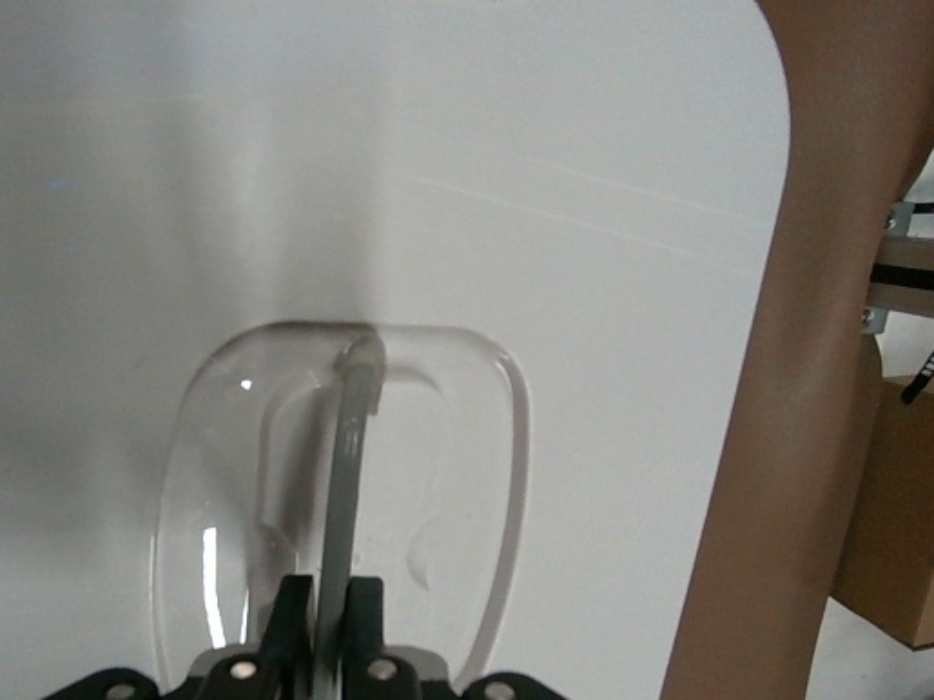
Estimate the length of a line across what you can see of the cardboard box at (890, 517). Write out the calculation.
Real span ≈ 17.1 cm
Edge pixels: (890, 379), (890, 635)
Span in the image = 635 - 379 = 256 px
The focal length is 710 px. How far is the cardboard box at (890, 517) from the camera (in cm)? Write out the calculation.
Distance from the camera = focal length · real span / span in the image = 710 · 17.1 / 256 = 47.4 cm
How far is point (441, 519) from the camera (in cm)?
19.3
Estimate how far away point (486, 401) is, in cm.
18.5
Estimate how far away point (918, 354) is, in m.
0.450
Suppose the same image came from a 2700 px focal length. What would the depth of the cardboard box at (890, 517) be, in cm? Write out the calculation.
Distance from the camera = focal length · real span / span in the image = 2700 · 17.1 / 256 = 180.4 cm
